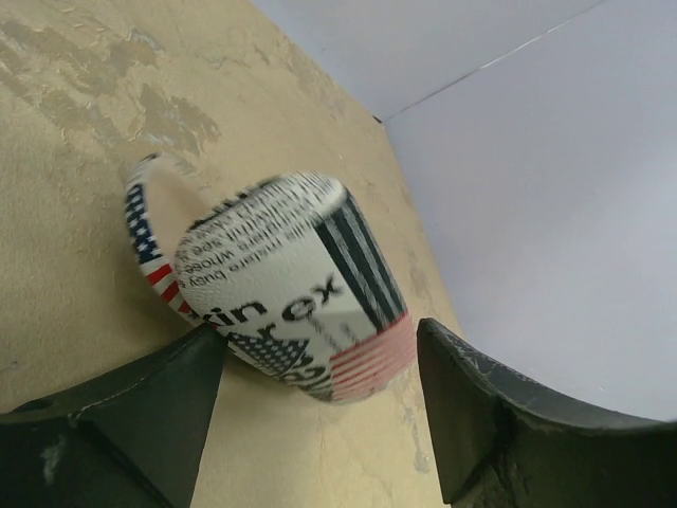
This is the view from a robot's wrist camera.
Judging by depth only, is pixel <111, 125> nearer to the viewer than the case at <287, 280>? No.
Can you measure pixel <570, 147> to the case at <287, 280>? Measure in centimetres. Roughly 69.3 centimetres in a straight line.
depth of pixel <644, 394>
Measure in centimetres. 60.9 centimetres from the camera.
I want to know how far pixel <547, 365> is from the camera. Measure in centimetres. Close to 66.4 centimetres.
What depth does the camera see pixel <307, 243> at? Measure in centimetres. It's roughly 11.6 centimetres from the lens.
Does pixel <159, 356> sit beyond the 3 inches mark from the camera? Yes.
